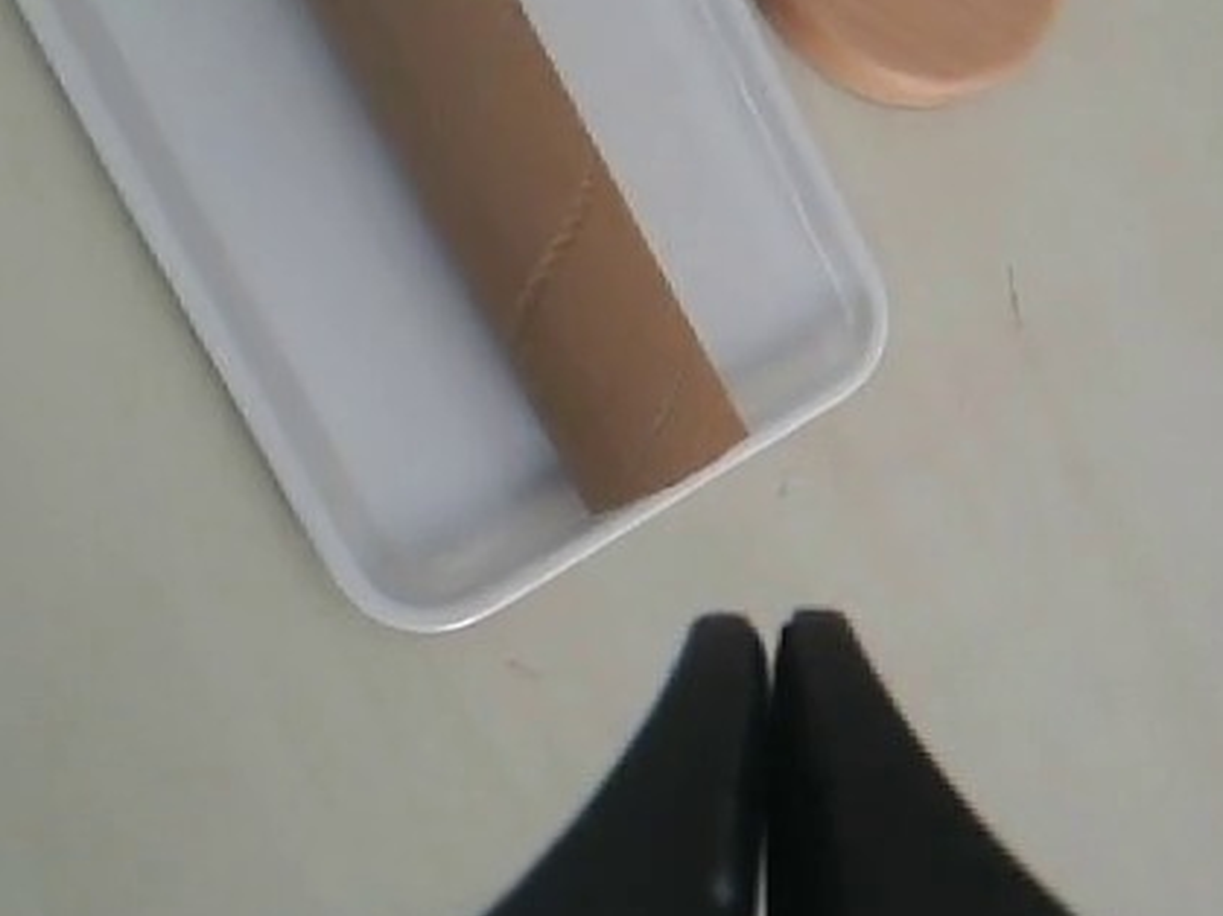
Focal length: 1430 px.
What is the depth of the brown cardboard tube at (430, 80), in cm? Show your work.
True span ~ 4.7 cm
Edges: (372, 111), (532, 26)
Span in pixels = sqrt((532 - 372)**2 + (111 - 26)**2) = 181 px
Distance from the camera = focal length * true span / span in pixels = 1430 * 4.7 / 181 = 37.1 cm
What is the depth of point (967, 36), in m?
0.49
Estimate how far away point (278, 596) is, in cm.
38.7
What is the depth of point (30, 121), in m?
0.38
